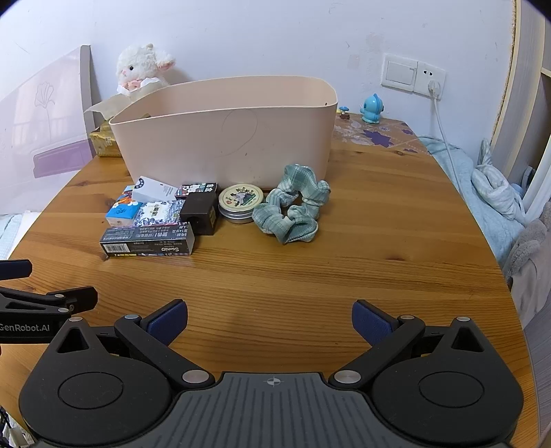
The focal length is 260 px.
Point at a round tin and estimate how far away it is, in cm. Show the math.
Position in the image: (238, 201)
Endpoints: (218, 203), (259, 203)
Size in pixels = 259 - 218 = 41 px
True size ~ 4.6 cm
Distance = focal length * true size / size in pixels = 260 * 4.6 / 41 = 29.2 cm
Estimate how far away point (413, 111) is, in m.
0.53
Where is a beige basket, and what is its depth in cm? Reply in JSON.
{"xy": [226, 131], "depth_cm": 25.6}
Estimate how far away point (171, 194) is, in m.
0.30
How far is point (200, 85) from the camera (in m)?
0.39
